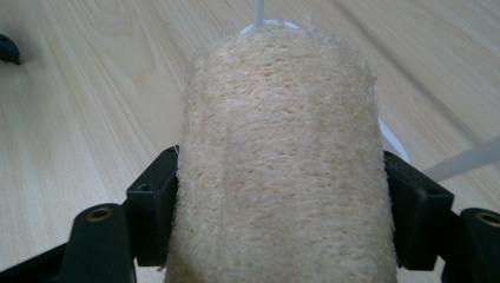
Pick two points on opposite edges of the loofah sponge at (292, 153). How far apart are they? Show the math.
Real span ~ 5.9 cm
Edges: (179, 153), (382, 153)
Apparent span = 382 - 179 = 203 px
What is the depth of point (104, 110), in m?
0.195
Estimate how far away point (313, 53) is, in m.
0.070
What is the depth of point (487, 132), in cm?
19.8
